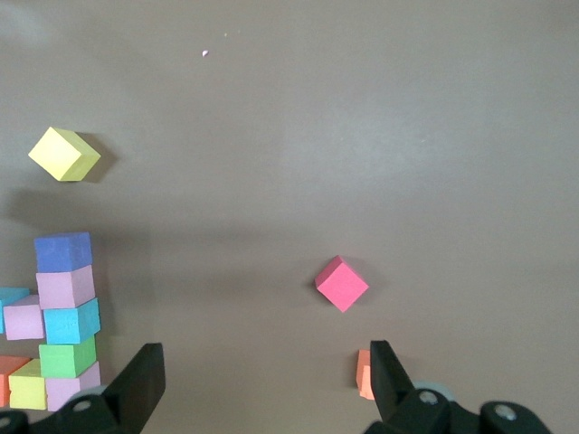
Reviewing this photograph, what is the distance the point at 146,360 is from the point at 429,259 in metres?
0.563

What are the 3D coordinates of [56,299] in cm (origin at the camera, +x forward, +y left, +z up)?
(57.5, 39.0, -13.5)

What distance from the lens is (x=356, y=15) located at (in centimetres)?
57.3

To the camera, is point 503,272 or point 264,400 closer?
point 503,272

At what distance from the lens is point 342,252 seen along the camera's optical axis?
24.17 inches

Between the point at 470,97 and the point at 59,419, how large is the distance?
65.8 cm

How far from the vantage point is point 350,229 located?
1.999 feet

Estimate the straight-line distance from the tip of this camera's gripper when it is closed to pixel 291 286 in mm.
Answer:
463

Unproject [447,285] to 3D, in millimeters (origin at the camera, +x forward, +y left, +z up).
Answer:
(614, -274, -118)

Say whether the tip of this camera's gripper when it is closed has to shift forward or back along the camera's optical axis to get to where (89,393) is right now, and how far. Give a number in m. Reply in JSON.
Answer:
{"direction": "back", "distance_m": 0.050}

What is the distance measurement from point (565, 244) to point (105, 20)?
87.6cm

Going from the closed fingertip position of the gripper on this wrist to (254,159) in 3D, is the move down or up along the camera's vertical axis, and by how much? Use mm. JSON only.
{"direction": "up", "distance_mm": 161}

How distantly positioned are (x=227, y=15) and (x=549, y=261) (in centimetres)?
69.3

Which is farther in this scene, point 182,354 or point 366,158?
point 182,354

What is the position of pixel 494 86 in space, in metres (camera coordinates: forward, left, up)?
(0.577, -0.338, 0.220)

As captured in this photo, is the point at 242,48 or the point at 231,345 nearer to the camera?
the point at 242,48

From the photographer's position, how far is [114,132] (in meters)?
0.605

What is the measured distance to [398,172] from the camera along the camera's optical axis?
596 mm

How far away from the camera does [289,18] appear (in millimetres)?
577

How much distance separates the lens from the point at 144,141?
606 millimetres

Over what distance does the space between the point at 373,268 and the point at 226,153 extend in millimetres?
324

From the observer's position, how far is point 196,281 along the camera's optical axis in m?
0.628

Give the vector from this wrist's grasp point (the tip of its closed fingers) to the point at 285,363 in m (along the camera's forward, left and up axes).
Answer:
(0.475, 0.000, -0.205)

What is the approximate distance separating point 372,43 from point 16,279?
2.489 ft

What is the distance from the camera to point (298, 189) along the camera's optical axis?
605mm
